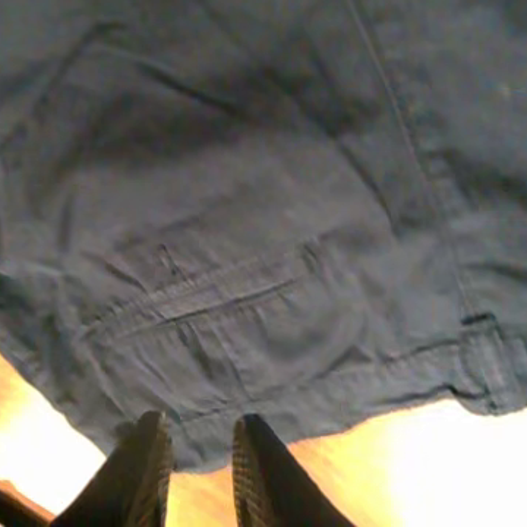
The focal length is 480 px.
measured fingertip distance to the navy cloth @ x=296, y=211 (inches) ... 5.7
